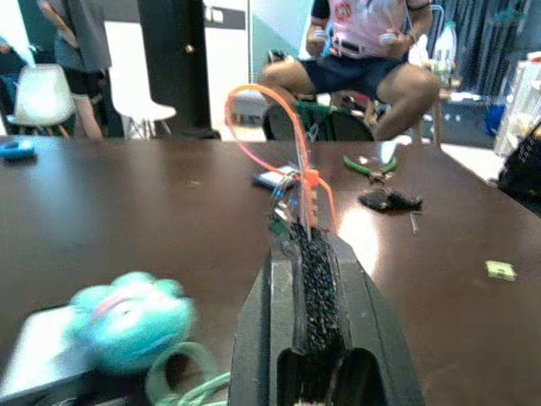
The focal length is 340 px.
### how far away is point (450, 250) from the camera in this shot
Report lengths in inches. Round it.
13 in or so.

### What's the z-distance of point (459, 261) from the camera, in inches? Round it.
13 in or so.

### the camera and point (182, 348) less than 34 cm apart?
yep

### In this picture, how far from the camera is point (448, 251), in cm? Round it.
The camera is 34 cm from point (448, 251).

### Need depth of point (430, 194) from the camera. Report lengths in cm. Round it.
Somewhere near 46 cm.

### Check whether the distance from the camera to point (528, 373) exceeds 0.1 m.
yep

